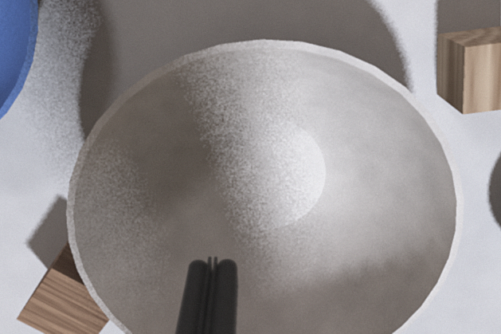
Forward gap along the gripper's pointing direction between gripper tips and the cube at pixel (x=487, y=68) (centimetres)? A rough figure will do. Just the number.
11
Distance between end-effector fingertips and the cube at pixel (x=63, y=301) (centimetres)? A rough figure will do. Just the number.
17
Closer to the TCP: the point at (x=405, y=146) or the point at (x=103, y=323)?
point at (x=405, y=146)
